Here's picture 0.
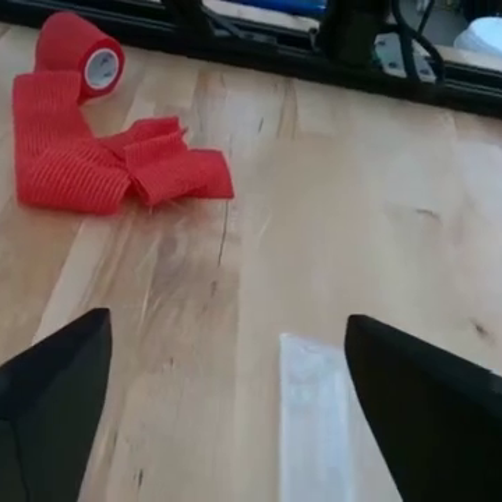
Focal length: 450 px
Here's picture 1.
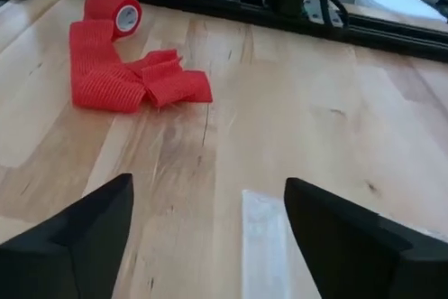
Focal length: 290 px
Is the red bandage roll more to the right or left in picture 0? left
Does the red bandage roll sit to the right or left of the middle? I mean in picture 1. left
